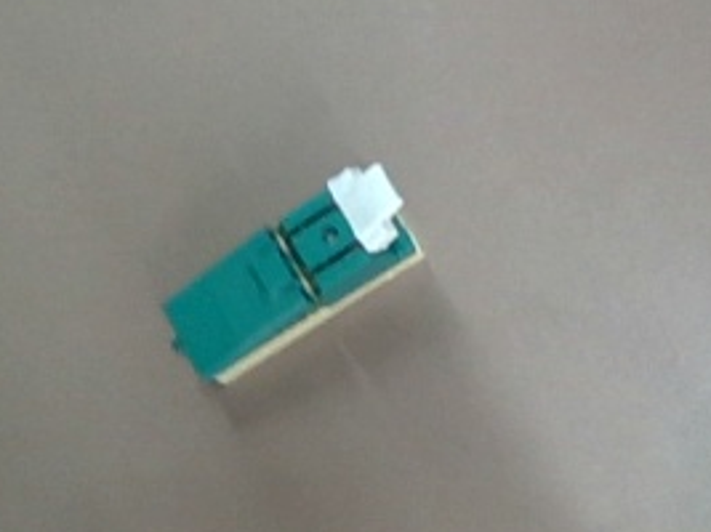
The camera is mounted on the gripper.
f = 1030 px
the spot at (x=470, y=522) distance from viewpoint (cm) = 50
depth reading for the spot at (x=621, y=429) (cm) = 48
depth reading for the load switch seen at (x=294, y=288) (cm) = 49
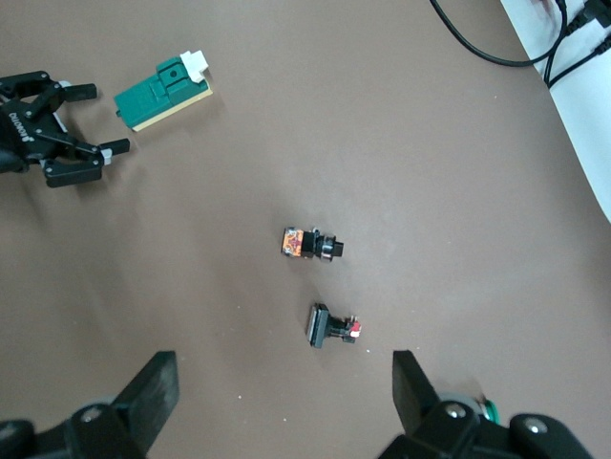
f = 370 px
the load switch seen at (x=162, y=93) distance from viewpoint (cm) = 47
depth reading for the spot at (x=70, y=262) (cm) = 51
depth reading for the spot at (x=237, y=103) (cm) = 50
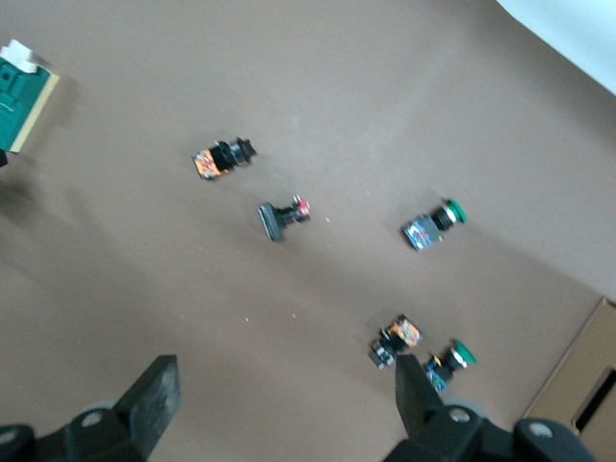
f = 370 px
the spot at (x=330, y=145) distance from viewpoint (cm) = 50
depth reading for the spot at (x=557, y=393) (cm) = 52
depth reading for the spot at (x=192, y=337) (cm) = 54
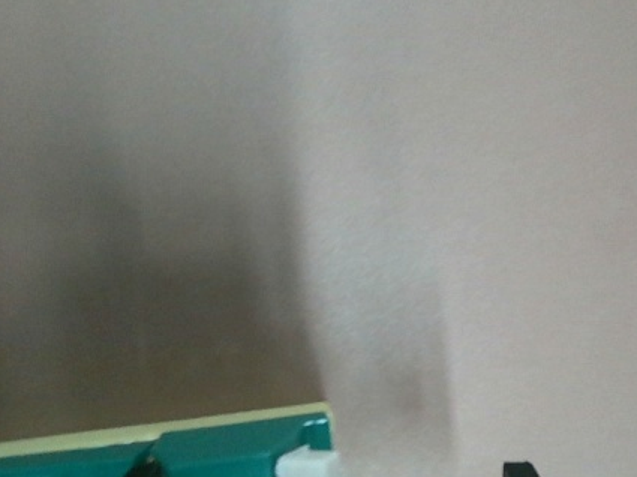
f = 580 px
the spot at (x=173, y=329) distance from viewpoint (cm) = 20
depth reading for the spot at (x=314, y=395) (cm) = 20
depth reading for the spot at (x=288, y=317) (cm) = 20
